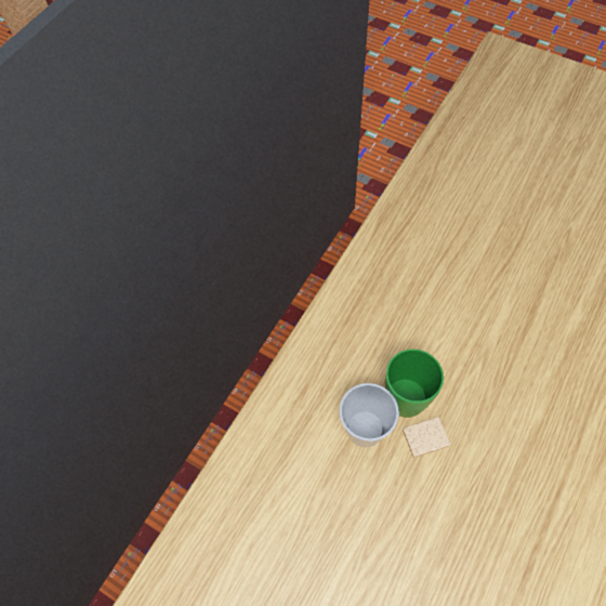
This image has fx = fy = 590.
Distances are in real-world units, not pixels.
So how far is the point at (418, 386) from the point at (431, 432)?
76 millimetres.
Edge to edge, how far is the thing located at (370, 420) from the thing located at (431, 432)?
26 millimetres.
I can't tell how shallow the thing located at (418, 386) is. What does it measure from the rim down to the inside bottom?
100 millimetres.
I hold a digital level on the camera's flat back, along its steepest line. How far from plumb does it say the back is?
63°.
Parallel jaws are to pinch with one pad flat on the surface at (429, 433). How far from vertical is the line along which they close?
0°.
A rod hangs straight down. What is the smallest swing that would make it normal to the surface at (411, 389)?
1°.
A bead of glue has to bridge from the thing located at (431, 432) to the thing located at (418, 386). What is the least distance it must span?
12 millimetres.
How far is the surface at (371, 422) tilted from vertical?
89°.
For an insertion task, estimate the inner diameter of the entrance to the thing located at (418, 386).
75 millimetres.
